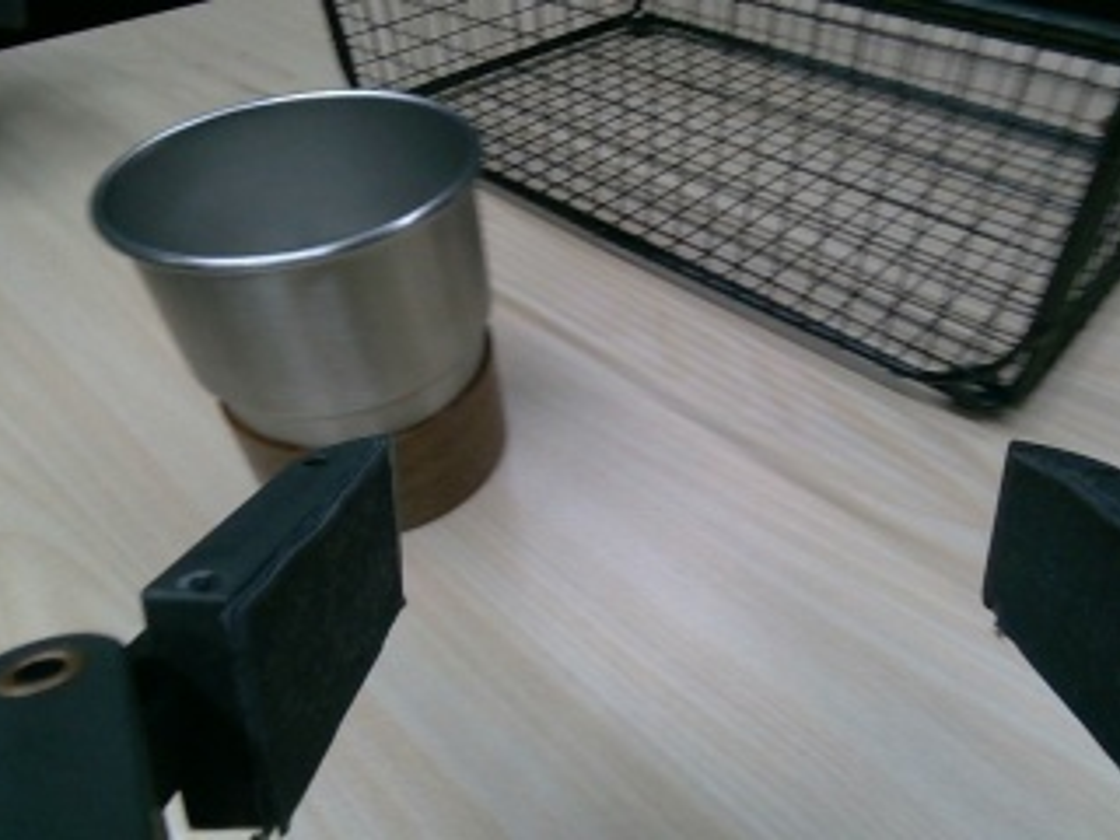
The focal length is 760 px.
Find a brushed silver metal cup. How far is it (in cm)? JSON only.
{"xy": [288, 211], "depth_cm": 19.8}
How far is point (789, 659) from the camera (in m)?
0.166
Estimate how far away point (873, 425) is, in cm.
21.8
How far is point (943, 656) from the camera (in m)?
0.166
